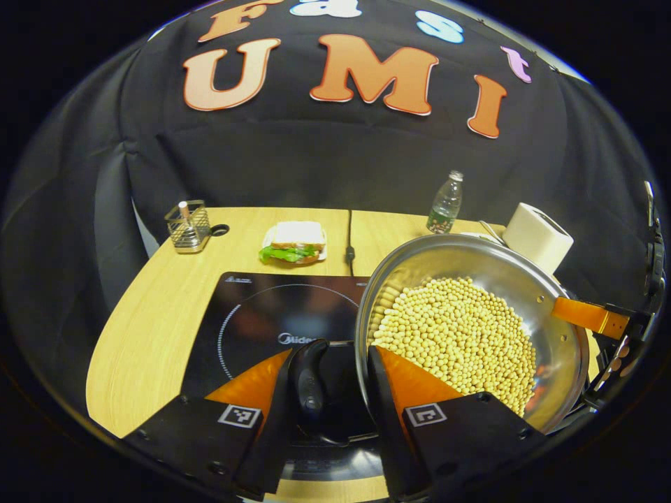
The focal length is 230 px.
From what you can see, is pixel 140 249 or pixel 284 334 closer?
pixel 284 334

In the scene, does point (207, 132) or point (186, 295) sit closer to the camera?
point (186, 295)

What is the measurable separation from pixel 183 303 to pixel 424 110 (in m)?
0.809

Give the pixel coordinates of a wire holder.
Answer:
(189,226)

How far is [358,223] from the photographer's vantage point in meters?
0.641

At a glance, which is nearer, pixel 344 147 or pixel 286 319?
pixel 286 319

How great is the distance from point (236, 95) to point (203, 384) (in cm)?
73.7

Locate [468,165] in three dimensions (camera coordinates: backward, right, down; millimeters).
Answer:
(-608, 453, -330)

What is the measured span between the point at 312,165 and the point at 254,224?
263 millimetres

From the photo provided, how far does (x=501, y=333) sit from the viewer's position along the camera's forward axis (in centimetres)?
18.7

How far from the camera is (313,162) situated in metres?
0.622

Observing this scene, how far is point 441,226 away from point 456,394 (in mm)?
484

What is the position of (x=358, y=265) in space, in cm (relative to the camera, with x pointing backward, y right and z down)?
(-47.4, 4.9, 3.5)

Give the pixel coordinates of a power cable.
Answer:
[349, 237]

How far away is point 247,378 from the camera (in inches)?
3.79

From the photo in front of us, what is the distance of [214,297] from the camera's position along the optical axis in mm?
298

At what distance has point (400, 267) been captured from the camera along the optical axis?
0.201 metres

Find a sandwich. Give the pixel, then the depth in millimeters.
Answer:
[295,242], 457 millimeters

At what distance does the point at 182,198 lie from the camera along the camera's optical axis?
649mm

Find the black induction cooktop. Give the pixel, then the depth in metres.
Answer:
[261,314], 0.284 metres

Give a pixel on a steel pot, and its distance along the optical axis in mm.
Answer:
(478, 258), 236 mm

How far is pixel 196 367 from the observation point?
0.650 feet
